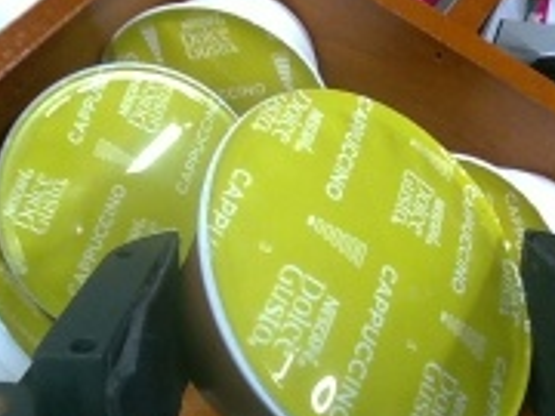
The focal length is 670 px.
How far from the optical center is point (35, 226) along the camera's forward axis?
0.118 meters

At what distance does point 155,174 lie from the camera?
0.129m

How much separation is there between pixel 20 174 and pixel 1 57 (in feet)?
0.071

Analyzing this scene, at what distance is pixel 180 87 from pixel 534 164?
3.15 inches

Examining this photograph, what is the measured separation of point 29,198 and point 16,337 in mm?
28

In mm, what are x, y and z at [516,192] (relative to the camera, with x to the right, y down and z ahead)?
(42, -3, 117)

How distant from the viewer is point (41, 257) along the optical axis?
0.116m

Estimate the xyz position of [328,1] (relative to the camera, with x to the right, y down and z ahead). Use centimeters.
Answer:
(1.1, -4.6, 15.2)

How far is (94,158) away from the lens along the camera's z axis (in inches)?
4.93

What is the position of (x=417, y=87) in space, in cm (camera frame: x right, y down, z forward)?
(3.2, -2.7, 15.4)

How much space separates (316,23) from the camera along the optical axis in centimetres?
15.8

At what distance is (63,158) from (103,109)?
1.3 centimetres

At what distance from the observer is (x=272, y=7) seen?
5.99 inches

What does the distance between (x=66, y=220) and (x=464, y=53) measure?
8.7 cm

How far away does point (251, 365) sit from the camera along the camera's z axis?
7.9 centimetres

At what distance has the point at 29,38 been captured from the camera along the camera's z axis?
0.409 ft

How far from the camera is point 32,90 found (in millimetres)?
129
